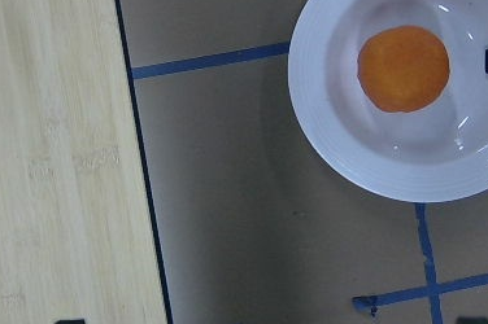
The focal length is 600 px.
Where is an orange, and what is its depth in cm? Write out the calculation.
Location: (404, 61)
Edges: (358, 69), (448, 69)
Apparent size = 448 - 358 = 90 px
Physical size ~ 7.1 cm
Depth = focal length * physical size / apparent size = 600 * 7.1 / 90 = 47.3 cm
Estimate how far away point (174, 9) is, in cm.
52.6
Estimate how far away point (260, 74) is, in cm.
53.4
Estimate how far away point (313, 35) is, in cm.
50.5
